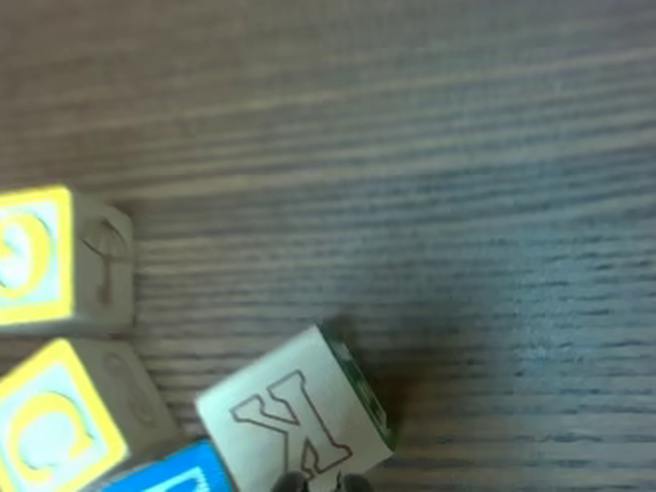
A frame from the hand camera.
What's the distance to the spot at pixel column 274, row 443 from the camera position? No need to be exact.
around 123 mm
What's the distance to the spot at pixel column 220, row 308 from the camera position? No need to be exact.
around 162 mm
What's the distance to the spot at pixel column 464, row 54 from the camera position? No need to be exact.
around 163 mm
